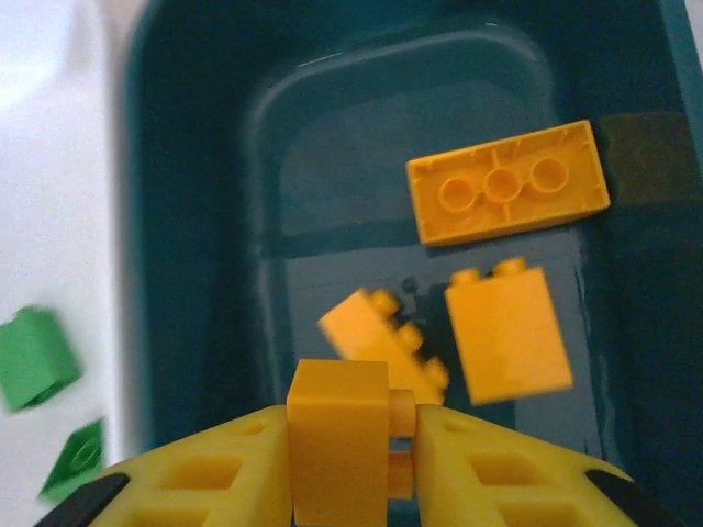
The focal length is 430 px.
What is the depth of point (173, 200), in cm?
15.6
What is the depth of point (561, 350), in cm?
13.5
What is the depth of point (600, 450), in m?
0.156
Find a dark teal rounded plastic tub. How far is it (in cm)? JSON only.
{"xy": [279, 114], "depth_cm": 19.9}
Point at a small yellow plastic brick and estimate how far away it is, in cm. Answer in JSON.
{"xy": [538, 180], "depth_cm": 15.2}
